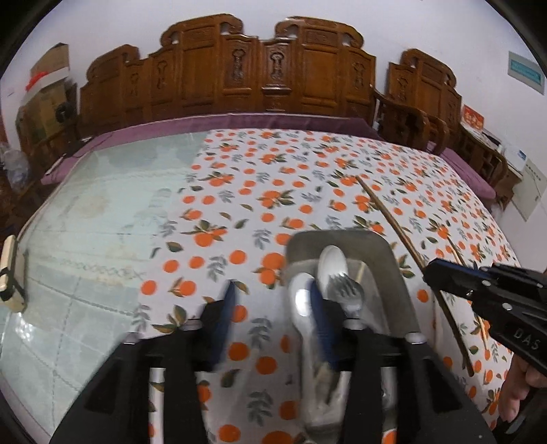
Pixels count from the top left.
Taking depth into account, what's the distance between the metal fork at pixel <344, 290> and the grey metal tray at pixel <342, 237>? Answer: 6.0 centimeters.
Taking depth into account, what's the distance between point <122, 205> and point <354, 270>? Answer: 41.6 centimeters.
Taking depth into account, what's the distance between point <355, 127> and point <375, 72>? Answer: 49.9 centimeters.
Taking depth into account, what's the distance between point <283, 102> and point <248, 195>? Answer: 96.7 centimeters.
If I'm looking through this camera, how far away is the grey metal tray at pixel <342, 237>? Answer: 23.0 centimeters.
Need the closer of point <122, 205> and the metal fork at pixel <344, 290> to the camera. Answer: The metal fork at pixel <344, 290>.
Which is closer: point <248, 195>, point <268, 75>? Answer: Point <248, 195>.
